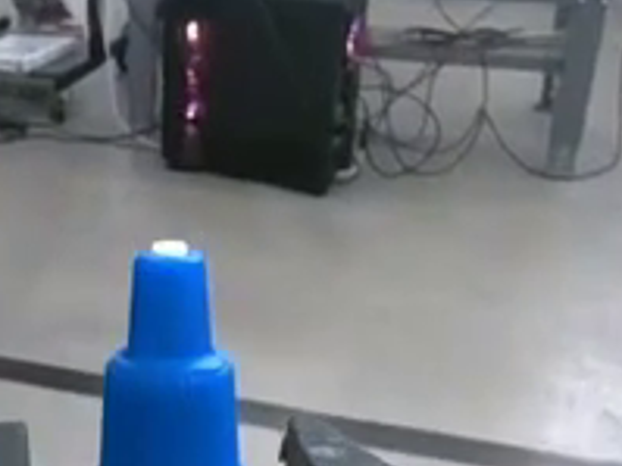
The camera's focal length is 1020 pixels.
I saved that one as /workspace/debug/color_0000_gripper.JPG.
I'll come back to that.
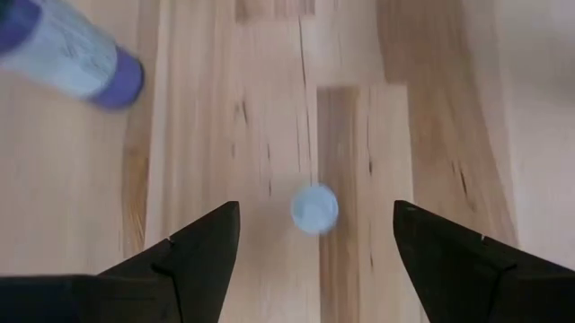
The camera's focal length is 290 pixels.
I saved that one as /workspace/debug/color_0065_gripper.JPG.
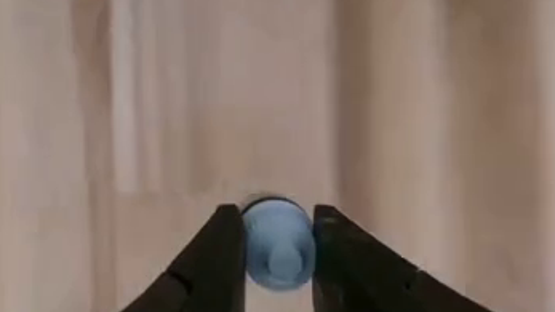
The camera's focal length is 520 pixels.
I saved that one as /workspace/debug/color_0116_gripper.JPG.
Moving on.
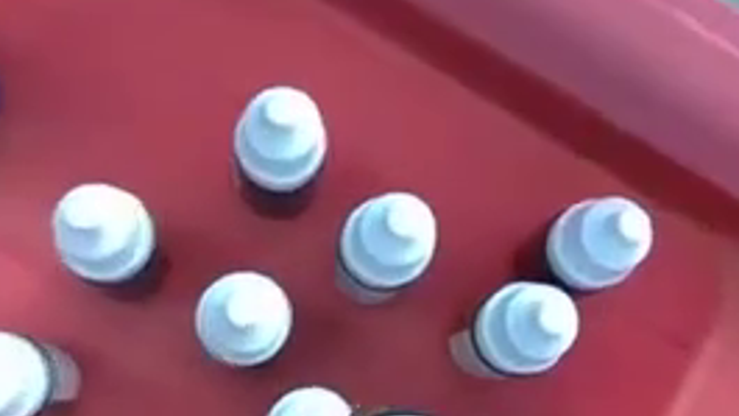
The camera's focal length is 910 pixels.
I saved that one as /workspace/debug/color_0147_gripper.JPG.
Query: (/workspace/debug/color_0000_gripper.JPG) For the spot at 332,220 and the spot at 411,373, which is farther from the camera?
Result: My answer is the spot at 332,220.
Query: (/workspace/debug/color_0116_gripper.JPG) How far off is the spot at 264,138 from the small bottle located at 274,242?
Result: 0.1 metres or so.
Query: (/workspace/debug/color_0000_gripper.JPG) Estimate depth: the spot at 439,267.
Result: The camera is 2.2 metres from the spot at 439,267.
